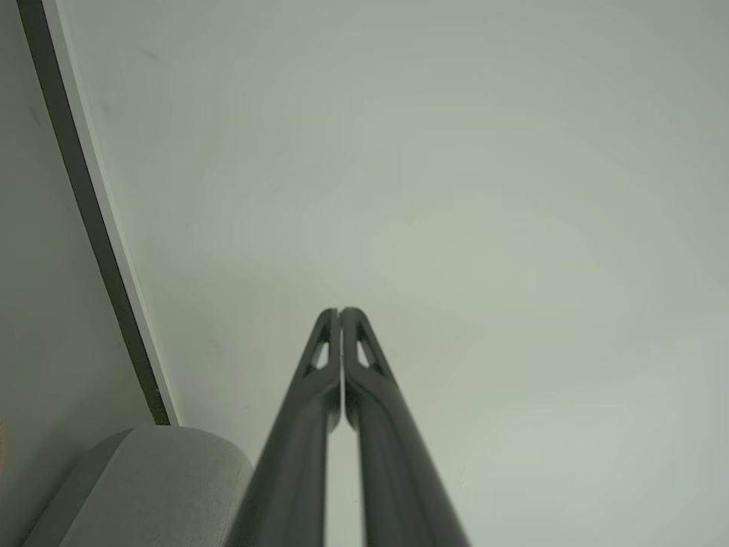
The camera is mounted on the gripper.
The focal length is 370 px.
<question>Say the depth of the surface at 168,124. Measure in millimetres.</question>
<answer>590</answer>
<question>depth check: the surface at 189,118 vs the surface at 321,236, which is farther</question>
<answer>surface at 321,236</answer>
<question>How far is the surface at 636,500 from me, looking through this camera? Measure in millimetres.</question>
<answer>1111</answer>
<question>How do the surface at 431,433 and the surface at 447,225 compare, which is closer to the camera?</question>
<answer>surface at 447,225</answer>
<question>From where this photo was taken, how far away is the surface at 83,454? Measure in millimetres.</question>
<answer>642</answer>
